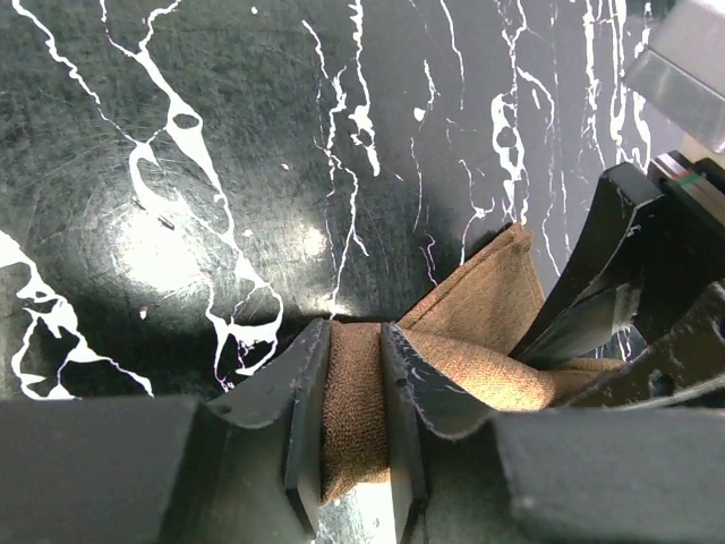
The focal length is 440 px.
measured fingertip distance to the cloth at (465, 328) ... 73 millimetres.
